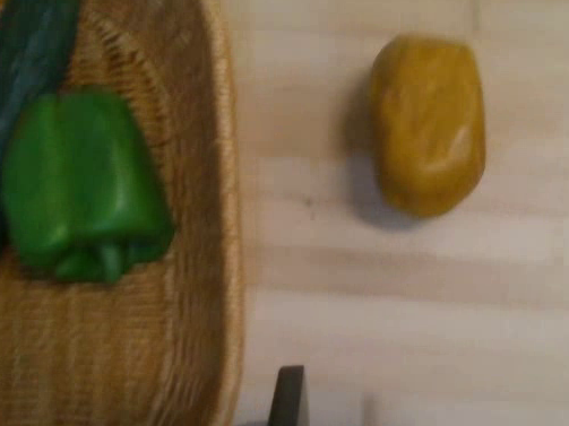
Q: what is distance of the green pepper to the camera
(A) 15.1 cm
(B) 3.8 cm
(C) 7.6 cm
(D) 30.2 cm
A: D
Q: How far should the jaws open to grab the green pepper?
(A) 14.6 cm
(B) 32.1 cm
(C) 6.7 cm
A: C
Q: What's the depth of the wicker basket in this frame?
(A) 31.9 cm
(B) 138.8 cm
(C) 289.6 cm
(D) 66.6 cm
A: A
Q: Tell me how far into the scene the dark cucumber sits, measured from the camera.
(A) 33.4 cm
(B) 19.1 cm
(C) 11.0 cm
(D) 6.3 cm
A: A
